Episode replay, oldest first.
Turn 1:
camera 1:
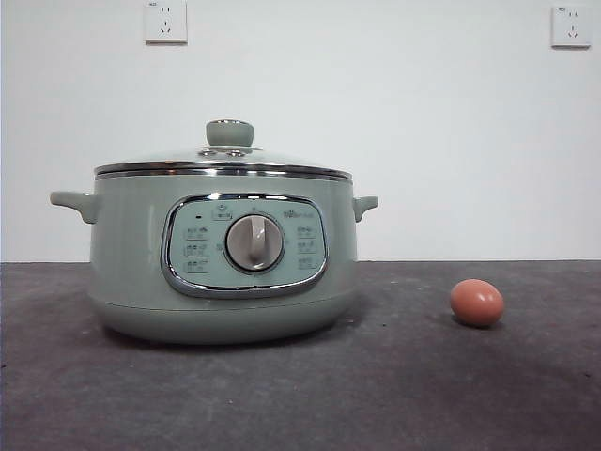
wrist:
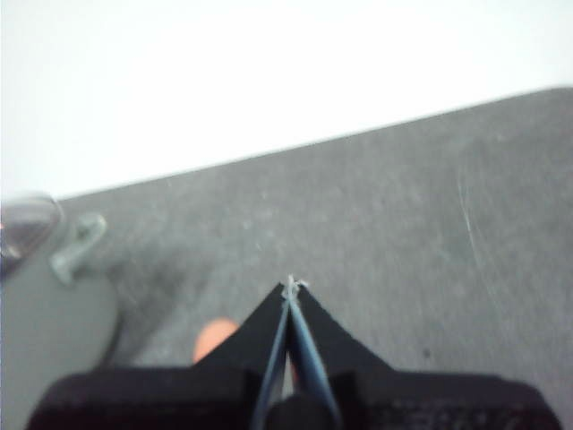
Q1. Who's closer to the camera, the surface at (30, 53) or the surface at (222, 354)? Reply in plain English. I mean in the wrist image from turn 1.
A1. Between the surface at (222, 354) and the surface at (30, 53), the nearer to the camera turns out to be the surface at (222, 354).

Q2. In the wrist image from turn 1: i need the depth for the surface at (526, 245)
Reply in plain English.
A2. In camera coordinates, the surface at (526, 245) has a depth of 38.2 centimeters.

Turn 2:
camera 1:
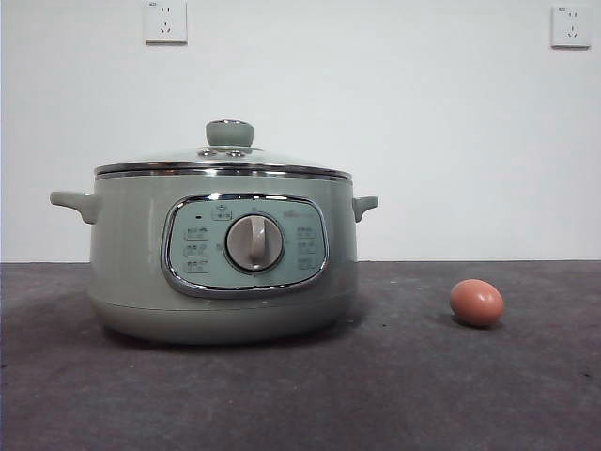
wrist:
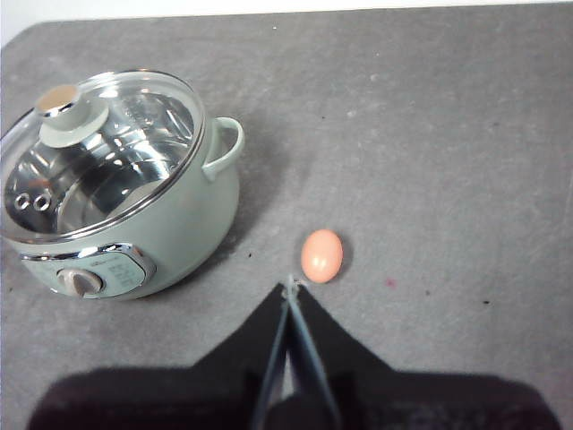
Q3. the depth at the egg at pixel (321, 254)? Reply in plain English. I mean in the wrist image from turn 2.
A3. The estimated depth of the egg at pixel (321, 254) from the camera is 40.6 centimeters.

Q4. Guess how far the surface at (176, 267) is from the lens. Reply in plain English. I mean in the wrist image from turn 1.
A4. Looking through the camera, the surface at (176, 267) is about 50.6 centimeters away.

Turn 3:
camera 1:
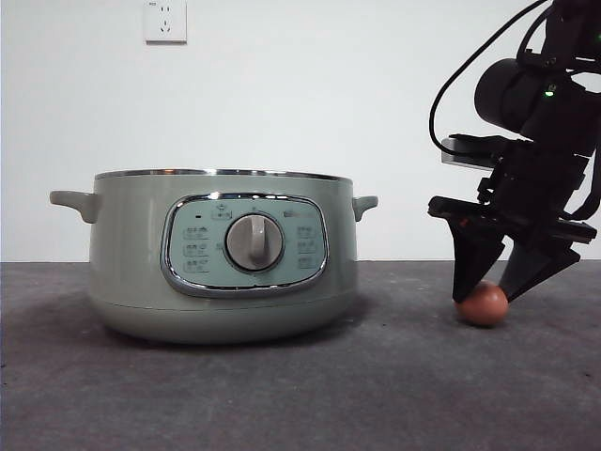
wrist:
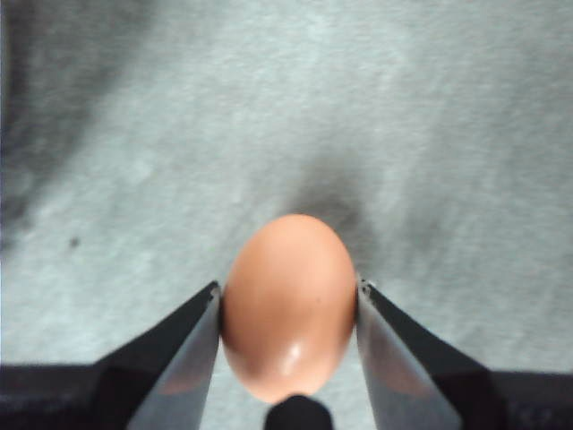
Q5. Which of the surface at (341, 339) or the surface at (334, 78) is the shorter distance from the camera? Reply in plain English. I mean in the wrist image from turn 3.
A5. Depth-wise, of the surface at (341, 339) and the surface at (334, 78), the nearer is the surface at (341, 339).

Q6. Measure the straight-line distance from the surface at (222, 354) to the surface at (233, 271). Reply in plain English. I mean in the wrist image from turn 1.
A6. The distance separating the surface at (222, 354) and the surface at (233, 271) is roughly 39.0 centimeters.

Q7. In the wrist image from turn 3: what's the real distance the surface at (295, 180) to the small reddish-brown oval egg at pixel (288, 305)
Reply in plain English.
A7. The surface at (295, 180) and the small reddish-brown oval egg at pixel (288, 305) sit about 6.1 centimeters from each other.

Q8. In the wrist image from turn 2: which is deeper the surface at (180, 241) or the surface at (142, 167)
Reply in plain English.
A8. Checking the surface at (180, 241) against the surface at (142, 167), the farther from the camera turns out to be the surface at (142, 167).

